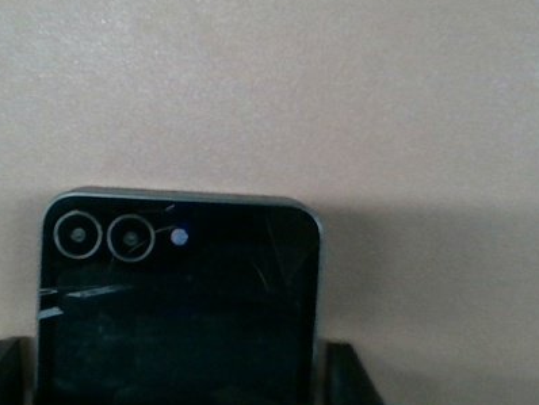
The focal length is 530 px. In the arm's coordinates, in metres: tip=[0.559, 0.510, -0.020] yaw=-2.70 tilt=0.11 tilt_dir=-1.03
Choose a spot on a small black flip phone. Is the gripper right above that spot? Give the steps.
Small black flip phone: pixel (176, 340)
Going straight down, the gripper lands at: (178, 356)
Gap right in the picture ≈ 0.002 m
Gap up in the picture ≈ 0.016 m
Picture right, in the arm's axes = (cos(yaw), sin(yaw)) = (cos(-2.70), sin(-2.70)) = (-0.904, -0.427)
Picture up, in the arm's axes = (-sin(yaw), cos(yaw)) = (0.427, -0.904)
Move = gap right * picture right + gap up * picture up = 0.002 * (-0.904, -0.427) + 0.016 * (0.427, -0.904) = (0.005, -0.015) m
Goal = tip + move = (0.559, 0.510) + (0.005, -0.015) = (0.564, 0.495) m
Length of the move = sqrt(0.005^2 + (-0.015)^2) = 0.016 m
Lined up (within 0.02 m)? 0.016 < 0.02, so yes
